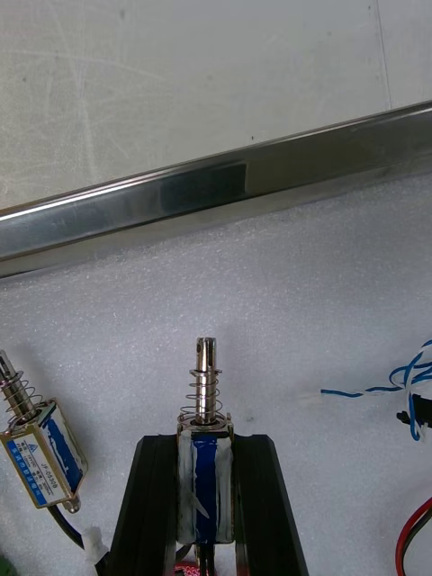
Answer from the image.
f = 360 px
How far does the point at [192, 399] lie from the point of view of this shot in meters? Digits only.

0.120

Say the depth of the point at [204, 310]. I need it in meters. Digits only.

0.121

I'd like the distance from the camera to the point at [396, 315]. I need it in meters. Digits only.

0.122

